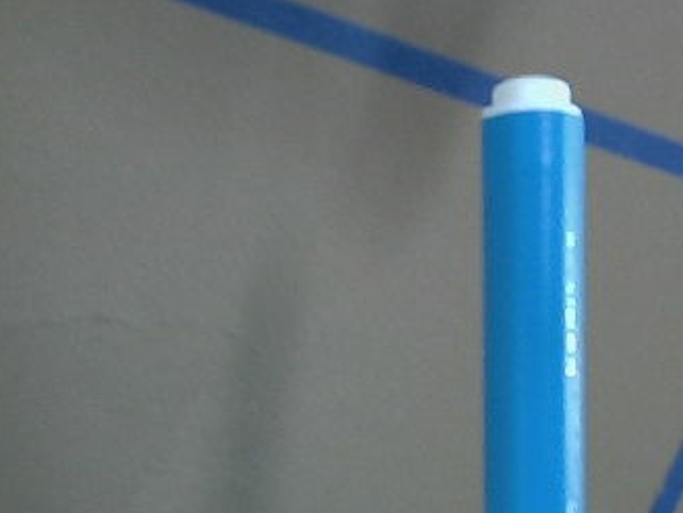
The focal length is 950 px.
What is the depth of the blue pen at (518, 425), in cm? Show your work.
True size: about 1.4 cm
Opposite edges: (484, 426), (581, 425)
Size in the image = sqrt((581 - 484)^2 + (426 - 425)^2) = 97 px
Distance from the camera = focal length * true size / size in the image = 950 * 1.4 / 97 = 13.7 cm
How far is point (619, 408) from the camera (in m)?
0.317
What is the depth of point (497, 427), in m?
0.136
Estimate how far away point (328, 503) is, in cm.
29.7
